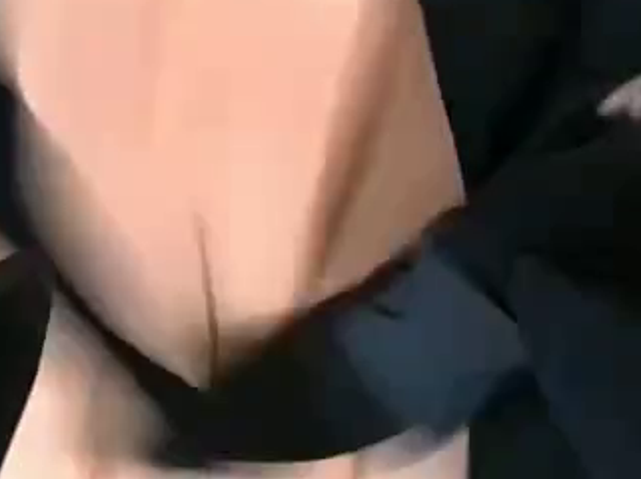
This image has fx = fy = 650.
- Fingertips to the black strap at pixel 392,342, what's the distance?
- Approximately 4.6 centimeters.
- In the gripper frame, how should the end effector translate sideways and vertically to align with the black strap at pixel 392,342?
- Right: 2.6 centimeters; down: 2.9 centimeters.
